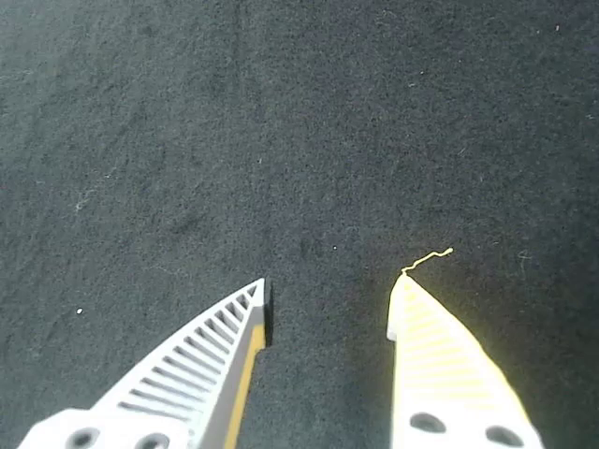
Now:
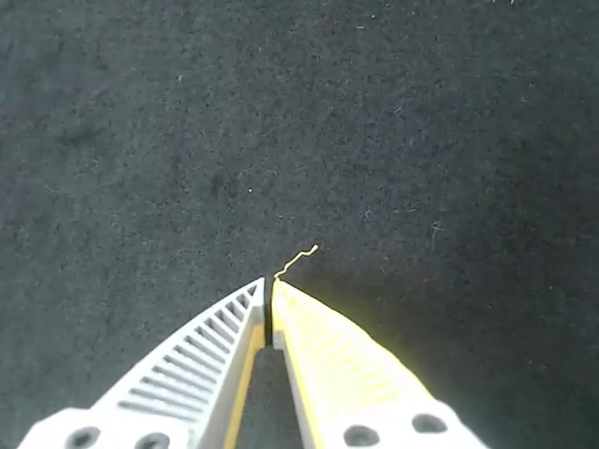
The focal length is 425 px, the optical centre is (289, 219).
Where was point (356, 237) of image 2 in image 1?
[442, 277]
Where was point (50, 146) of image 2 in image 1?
[164, 236]
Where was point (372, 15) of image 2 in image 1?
[421, 72]
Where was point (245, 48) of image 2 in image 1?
[311, 124]
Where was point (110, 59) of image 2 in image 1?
[203, 156]
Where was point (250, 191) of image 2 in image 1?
[335, 248]
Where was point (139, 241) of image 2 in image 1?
hidden
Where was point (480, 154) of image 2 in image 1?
[555, 178]
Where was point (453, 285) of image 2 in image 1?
[554, 313]
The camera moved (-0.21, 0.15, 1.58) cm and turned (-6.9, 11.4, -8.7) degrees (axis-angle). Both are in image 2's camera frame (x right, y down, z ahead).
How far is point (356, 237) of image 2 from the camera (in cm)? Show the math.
In image 1: (442, 277)
Lens distortion: small
Corrected for the turn = (442, 277) rotated by (6.9, -11.4, 8.7) degrees = (345, 239)
Disparity in x = 345 - 356 = -11 px
Pixels from centre = 345 - 289 = 56 px
Depth = (focal length × move right - pixels from centre × move ahead) / disparity = (425 × (-0.21) - 56 × 1.58) / (-11) = (-89.25 - 88.48) / (-11) = -177.73 / (-11) = 16.2 cm
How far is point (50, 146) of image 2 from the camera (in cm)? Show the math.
In image 1: (164, 236)
Lens distortion: small
Corrected for the turn = (164, 236) rotated by (6.9, -11.4, 8.7) degrees = (67, 156)
Disparity in x = 67 - 50 = 17 px
Pixels from centre = 67 - 289 = -222 px
Depth = (focal length × move right - pixels from centre × move ahead) / disparity = (425 × (-0.21) - (-222) × 1.58) / 17 = (-89.25 - (-350.76)) / 17 = 261.51 / 17 = 15.4 cm
